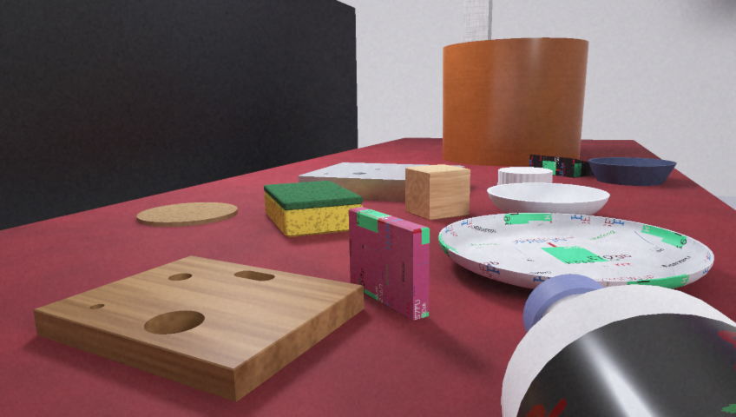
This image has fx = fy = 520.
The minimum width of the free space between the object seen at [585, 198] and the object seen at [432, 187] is 0.015 metres.
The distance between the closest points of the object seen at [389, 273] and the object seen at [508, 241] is 0.041 metres.
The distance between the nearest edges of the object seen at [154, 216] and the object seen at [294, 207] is 0.027 metres.
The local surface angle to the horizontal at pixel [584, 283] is 7 deg.
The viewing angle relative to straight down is 78 deg.
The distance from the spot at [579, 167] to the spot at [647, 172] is 0.095 metres.
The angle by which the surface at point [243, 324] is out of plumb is 90 deg.
